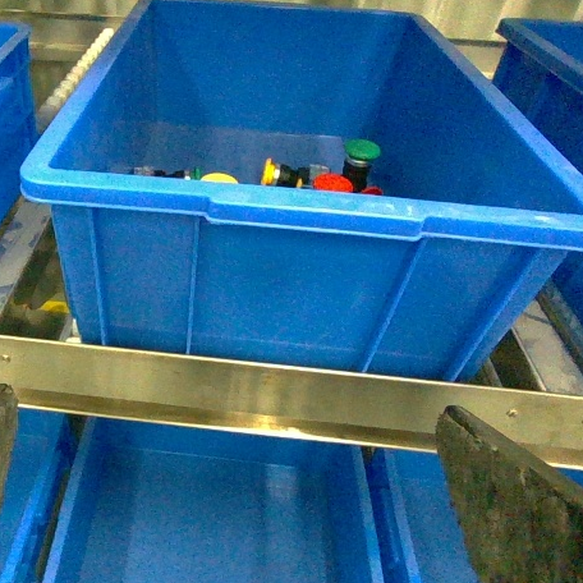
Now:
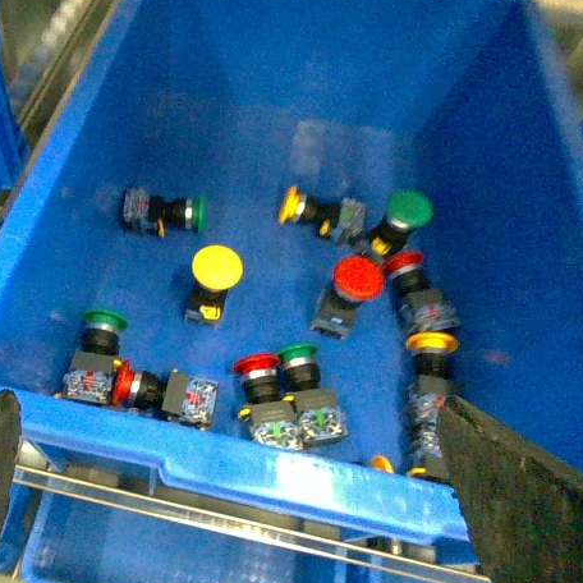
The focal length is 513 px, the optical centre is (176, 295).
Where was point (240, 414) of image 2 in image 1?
hidden
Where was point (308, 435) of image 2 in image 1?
hidden
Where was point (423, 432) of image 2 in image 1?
hidden
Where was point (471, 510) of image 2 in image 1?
on the gripper
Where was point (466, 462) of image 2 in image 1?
on the gripper
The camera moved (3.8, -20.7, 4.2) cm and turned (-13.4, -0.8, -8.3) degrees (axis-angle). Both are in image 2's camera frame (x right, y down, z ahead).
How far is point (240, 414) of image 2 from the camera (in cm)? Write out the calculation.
In image 1: hidden, so can't triangulate
Depth ≈ 36.6 cm
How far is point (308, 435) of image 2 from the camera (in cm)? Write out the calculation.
In image 1: hidden, so can't triangulate
Depth ≈ 34.8 cm
